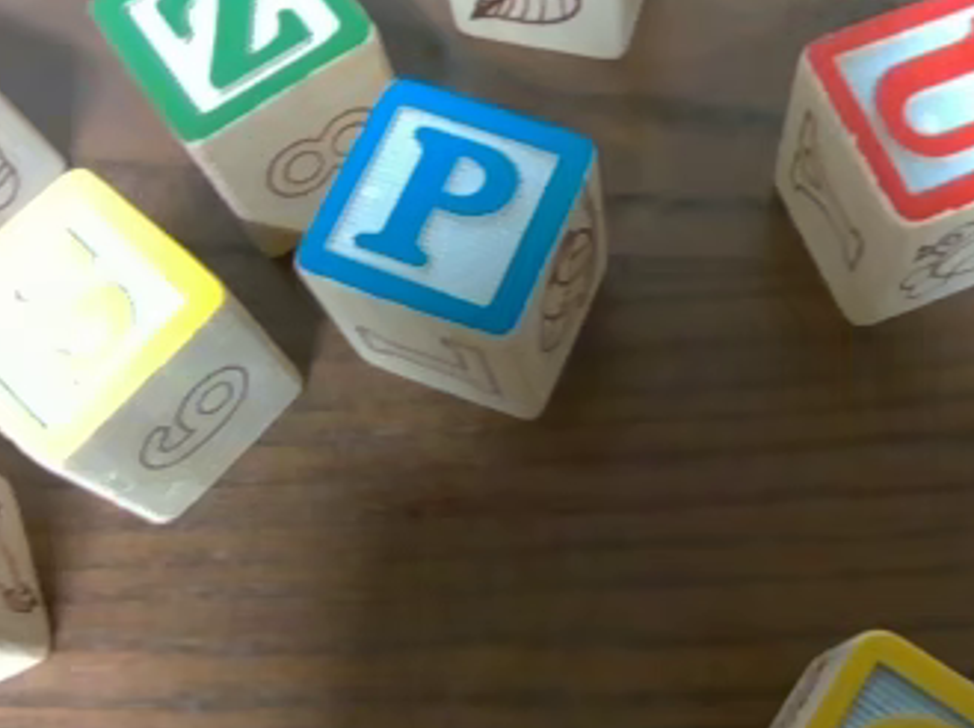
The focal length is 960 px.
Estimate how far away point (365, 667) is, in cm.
13.4
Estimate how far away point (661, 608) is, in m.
0.135
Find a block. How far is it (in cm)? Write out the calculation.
Pixel: (84, 329)
Edge pixels: (18, 443), (193, 262)
Span in the image = √((193 − 18)² + (443 − 262)²) = 252 px
Physical span ≈ 3.0 cm
Depth = focal length × physical span ÷ span in the image = 960 × 3.0 ÷ 252 = 11.4 cm
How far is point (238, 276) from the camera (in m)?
0.151
